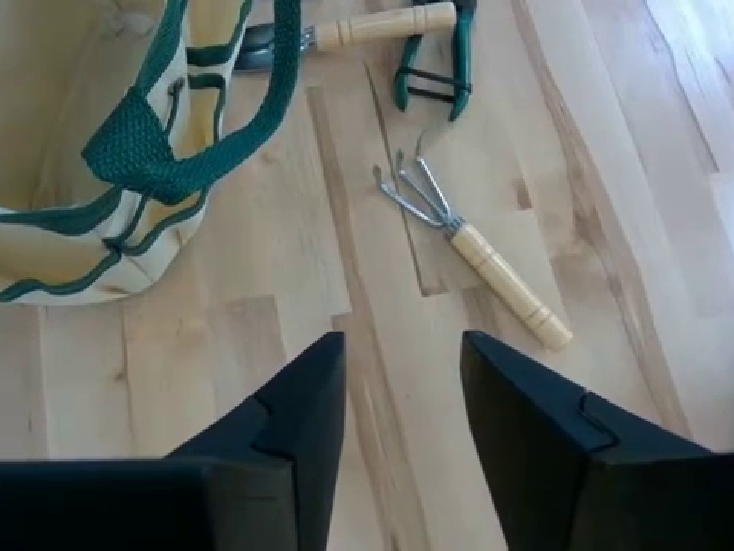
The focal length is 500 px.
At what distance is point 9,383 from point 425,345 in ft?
0.777

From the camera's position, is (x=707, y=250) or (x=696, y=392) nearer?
(x=696, y=392)

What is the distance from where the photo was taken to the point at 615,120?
13.93 inches

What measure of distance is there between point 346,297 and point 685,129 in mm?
278

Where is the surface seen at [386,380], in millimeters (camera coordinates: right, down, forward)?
(11, 62, 295)

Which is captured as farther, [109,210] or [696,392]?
[696,392]

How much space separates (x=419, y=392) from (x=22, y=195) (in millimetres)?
265

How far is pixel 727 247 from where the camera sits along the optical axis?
33.9 cm

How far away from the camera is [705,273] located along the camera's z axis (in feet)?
1.091

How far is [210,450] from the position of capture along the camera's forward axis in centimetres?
6.1

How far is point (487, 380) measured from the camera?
87 mm

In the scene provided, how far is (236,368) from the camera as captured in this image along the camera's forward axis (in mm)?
288

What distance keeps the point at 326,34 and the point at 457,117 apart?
0.340ft

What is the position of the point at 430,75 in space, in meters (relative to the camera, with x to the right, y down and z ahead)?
(0.042, -0.131, 0.325)

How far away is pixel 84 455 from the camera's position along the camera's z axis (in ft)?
0.886

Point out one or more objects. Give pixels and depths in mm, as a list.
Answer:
- wooden-handled rake (473, 250): 305 mm

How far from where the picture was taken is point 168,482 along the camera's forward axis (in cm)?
3.5
